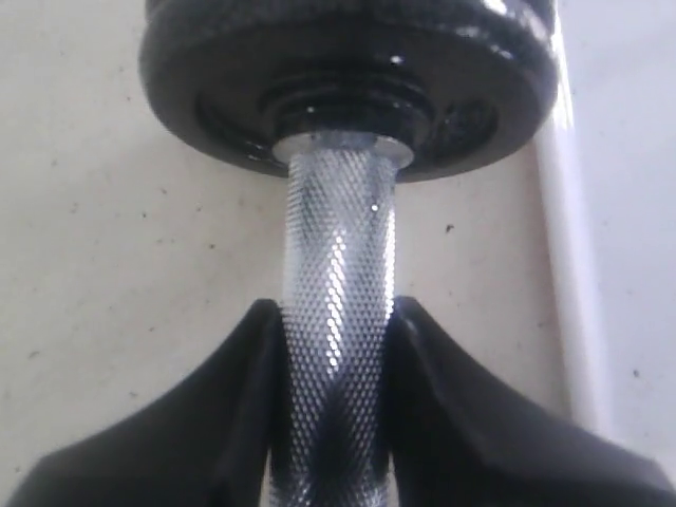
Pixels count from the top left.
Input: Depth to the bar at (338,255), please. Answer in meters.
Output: 0.104
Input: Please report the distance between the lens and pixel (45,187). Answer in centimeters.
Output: 17.7
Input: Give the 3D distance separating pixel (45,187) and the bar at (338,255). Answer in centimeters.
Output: 12.4
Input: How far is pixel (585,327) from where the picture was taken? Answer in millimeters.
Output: 180
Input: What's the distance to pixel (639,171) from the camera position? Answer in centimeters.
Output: 19.7
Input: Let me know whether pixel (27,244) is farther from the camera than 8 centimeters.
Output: yes
